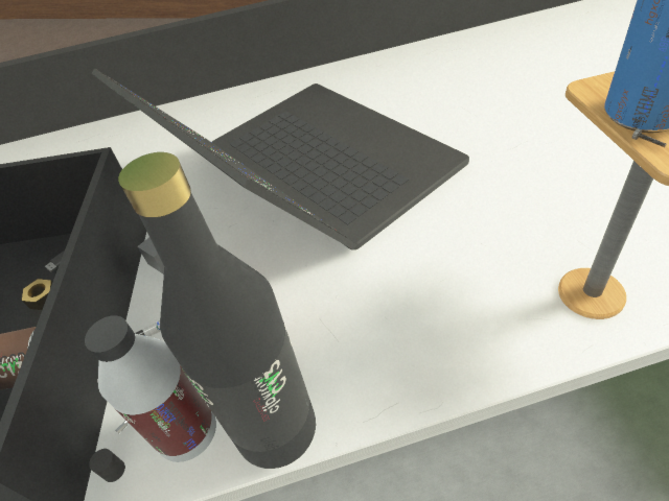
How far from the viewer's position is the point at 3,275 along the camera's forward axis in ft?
2.102

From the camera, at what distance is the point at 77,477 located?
0.436 meters

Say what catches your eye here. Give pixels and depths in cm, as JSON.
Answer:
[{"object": "nut", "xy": [37, 293], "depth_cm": 60.6}, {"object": "bottle", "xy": [222, 320], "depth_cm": 29.5}, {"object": "laptop", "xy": [323, 160], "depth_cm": 70.7}]

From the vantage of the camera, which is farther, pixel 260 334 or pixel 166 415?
pixel 166 415

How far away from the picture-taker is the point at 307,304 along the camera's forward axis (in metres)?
0.556

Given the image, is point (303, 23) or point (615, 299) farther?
point (303, 23)

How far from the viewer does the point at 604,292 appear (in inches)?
20.14

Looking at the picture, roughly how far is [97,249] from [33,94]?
456mm

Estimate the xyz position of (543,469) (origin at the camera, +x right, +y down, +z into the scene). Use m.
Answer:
(0.516, 0.542, 1.245)

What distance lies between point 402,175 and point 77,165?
1.318 feet

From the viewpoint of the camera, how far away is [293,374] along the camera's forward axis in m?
0.376

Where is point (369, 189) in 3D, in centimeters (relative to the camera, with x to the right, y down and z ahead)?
(4.5, -7.9, 65.3)

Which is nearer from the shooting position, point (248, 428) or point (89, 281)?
point (248, 428)

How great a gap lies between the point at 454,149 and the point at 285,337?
43.8cm

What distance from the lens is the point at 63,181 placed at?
0.616 m

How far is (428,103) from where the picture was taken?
2.605 feet

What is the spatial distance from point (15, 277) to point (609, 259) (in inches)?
26.78

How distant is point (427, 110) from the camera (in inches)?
30.81
